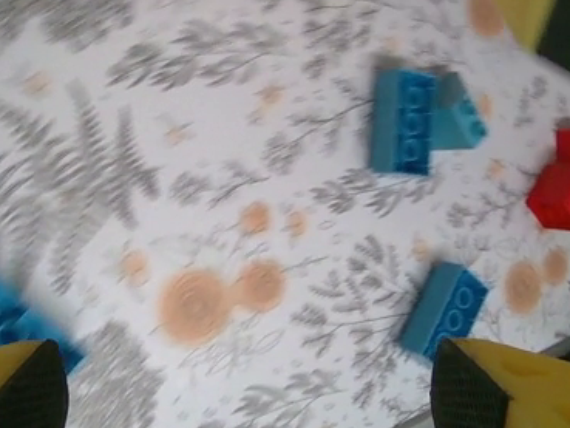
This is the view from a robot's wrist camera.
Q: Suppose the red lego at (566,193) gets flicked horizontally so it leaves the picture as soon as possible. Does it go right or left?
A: right
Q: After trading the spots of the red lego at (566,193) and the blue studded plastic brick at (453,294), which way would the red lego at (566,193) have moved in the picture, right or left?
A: left
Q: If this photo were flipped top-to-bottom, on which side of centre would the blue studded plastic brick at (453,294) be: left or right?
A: right
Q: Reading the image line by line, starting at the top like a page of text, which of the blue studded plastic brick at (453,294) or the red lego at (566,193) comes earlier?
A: the red lego
